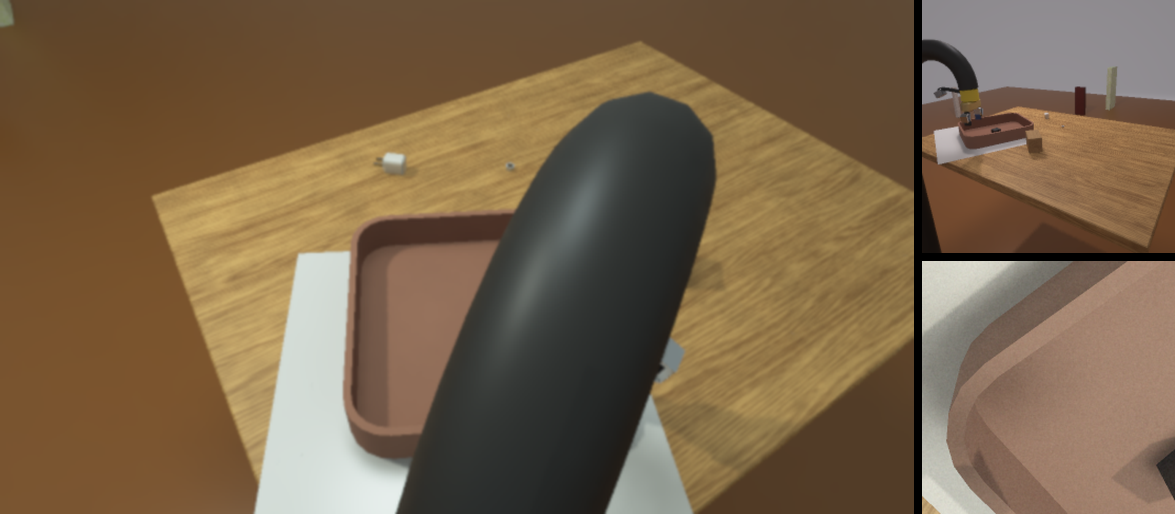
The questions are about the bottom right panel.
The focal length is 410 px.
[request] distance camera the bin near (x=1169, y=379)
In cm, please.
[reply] around 22.8 cm
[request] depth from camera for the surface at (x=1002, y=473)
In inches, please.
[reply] around 8.4 in
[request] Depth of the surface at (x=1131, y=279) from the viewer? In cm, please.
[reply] around 15.3 cm
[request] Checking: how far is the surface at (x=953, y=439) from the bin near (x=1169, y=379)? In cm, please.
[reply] around 12.0 cm
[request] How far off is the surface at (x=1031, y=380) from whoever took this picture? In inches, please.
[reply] around 8.7 in
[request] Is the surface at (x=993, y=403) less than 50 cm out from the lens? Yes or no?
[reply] yes
